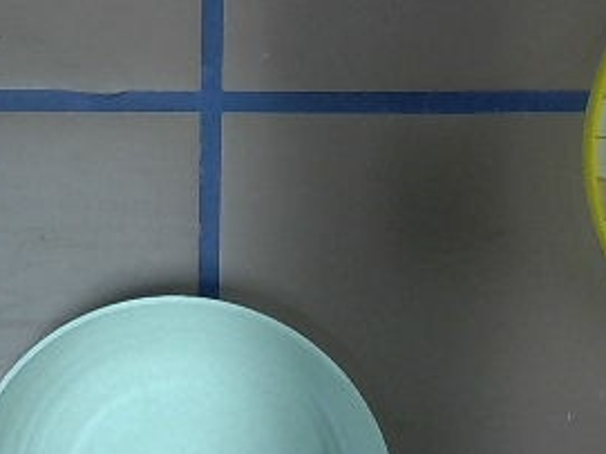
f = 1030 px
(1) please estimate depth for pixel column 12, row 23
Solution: ~47.1 centimetres
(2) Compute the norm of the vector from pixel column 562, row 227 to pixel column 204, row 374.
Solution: ~18.0 centimetres
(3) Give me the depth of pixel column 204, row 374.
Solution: ~48.7 centimetres
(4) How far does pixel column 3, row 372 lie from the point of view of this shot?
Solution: ~48.5 centimetres
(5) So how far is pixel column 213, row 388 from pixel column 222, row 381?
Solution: ~0.5 centimetres
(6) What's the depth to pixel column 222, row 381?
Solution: ~48.8 centimetres
